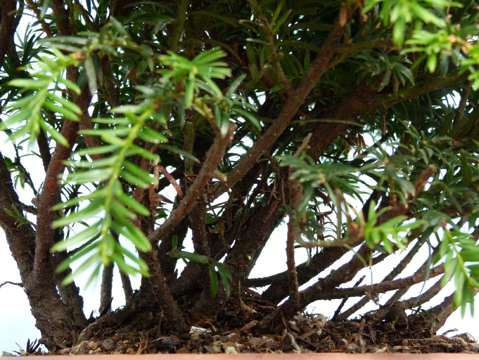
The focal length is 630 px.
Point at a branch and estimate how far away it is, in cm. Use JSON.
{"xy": [289, 104], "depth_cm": 33.0}
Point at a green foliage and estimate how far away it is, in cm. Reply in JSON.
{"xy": [211, 266], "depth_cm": 39.7}
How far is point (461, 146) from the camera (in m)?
0.402
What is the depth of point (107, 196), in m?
0.261
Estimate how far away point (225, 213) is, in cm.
46.7
